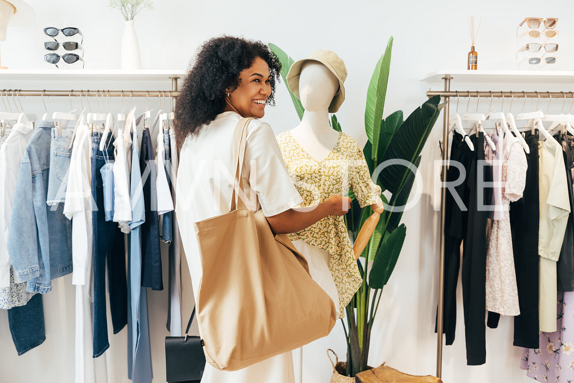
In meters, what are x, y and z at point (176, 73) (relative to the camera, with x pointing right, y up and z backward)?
(-0.51, 0.55, -1.71)

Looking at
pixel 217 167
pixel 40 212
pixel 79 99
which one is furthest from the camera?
pixel 79 99

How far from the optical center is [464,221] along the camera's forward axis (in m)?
1.90

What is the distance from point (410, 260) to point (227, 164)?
63.2 inches

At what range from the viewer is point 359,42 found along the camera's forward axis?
208 cm

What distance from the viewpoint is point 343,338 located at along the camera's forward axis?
83.8 inches

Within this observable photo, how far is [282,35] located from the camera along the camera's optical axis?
2060 millimetres

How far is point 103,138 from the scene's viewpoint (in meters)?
1.67

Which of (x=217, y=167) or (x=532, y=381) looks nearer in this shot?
(x=217, y=167)

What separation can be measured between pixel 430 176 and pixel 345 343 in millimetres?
1090

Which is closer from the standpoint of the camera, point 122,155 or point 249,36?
point 122,155

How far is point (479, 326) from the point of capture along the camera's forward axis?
1.82 metres

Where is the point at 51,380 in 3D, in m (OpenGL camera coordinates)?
(-1.33, -1.06, -2.08)

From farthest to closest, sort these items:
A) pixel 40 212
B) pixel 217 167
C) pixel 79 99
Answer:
pixel 79 99, pixel 40 212, pixel 217 167

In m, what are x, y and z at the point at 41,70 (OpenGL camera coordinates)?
(-1.15, 0.57, -1.73)

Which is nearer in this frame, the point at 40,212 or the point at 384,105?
the point at 40,212

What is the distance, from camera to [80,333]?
66.7 inches

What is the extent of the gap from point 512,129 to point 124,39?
78.5 inches

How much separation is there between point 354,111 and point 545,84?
1.13 meters

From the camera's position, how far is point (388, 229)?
1876 millimetres

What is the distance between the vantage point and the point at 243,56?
1.01m

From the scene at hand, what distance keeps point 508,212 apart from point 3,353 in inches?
110

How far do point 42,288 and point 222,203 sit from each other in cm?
122
